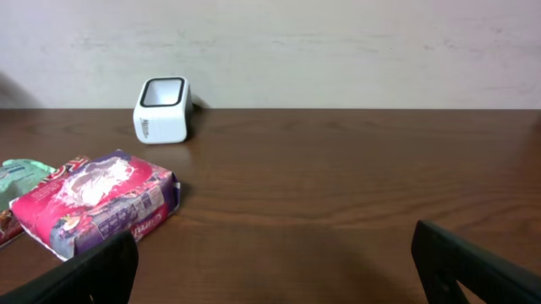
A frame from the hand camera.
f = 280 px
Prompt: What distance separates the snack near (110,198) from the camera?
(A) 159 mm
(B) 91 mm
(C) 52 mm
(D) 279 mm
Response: D

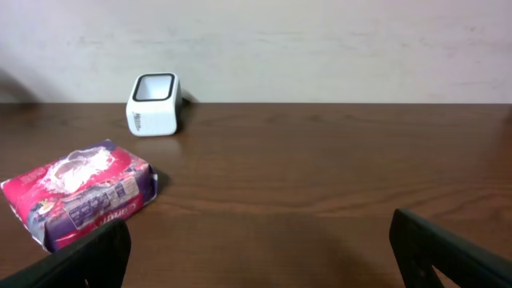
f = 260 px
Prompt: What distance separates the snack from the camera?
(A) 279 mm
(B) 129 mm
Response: A

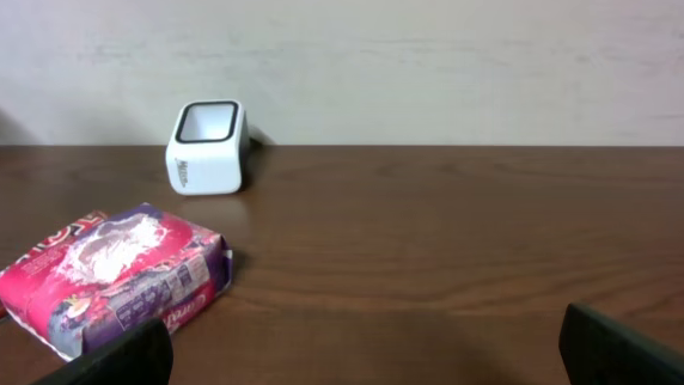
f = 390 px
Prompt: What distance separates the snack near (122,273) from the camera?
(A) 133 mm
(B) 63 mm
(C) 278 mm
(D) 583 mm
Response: C

